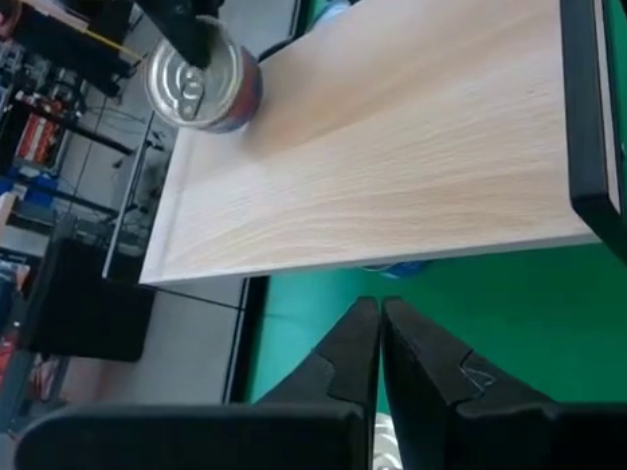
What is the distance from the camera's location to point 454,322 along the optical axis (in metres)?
0.336

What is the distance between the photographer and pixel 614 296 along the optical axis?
0.861 feet

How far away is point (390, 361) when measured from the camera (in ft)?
0.285

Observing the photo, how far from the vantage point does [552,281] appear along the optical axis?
0.292m

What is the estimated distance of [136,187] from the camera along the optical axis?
125.05 inches

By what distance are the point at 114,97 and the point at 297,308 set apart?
12.985ft

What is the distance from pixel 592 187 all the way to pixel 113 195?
3517mm

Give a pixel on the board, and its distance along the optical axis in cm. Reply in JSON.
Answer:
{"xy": [363, 140], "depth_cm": 25.6}

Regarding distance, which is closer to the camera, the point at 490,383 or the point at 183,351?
the point at 490,383

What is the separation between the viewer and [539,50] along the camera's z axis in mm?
189

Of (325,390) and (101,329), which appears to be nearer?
(325,390)

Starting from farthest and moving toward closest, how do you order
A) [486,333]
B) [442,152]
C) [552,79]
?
[486,333]
[442,152]
[552,79]

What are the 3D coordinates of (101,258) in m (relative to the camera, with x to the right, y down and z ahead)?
(-1.192, 0.133, 2.515)

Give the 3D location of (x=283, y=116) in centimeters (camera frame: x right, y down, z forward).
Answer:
(-2.2, -8.9, 32.7)

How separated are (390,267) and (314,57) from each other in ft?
0.593

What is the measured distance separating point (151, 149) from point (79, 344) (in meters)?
1.487

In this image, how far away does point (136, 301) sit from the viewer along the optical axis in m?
2.600

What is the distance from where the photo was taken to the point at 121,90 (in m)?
3.856
